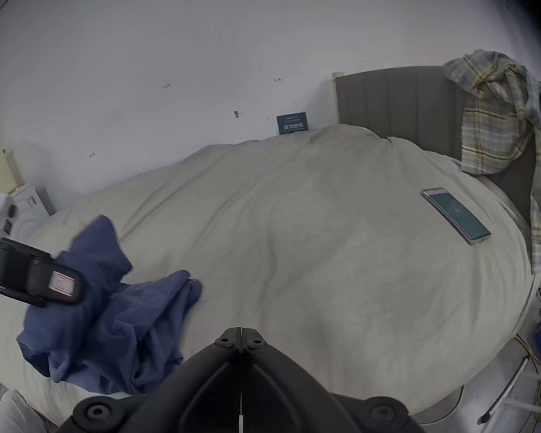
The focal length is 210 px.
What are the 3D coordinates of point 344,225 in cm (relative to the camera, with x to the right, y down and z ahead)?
(11.9, 1.2, 31.8)

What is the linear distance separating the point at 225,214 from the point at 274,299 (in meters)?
0.230

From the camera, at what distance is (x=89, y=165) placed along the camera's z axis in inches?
39.32

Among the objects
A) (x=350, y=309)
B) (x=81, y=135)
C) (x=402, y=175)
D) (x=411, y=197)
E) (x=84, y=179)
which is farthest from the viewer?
(x=84, y=179)

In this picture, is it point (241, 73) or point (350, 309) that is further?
point (241, 73)

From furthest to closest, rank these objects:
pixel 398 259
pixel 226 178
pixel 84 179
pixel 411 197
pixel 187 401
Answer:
pixel 84 179 > pixel 226 178 > pixel 411 197 > pixel 398 259 > pixel 187 401

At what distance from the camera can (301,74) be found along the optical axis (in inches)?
39.94

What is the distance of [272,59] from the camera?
951 mm

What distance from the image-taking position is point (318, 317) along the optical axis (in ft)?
0.642

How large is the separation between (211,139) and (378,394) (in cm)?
124.5

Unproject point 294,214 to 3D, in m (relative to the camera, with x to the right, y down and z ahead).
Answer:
(0.043, -0.004, 0.367)

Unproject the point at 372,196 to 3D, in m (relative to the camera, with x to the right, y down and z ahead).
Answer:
(0.201, -0.042, 0.375)

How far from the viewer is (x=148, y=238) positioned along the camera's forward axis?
0.380 m

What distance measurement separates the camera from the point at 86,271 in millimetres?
136

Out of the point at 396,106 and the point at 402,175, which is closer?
the point at 402,175

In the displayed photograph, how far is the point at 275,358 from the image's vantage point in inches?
2.71

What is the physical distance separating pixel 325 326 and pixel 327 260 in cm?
9.3

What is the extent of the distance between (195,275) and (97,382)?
197 millimetres

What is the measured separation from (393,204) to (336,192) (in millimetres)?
117

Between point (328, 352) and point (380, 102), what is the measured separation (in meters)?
0.855

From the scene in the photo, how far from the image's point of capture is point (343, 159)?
1.807ft

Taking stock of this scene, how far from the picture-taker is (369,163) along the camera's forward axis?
505 millimetres

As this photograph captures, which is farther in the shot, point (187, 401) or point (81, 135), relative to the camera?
point (81, 135)
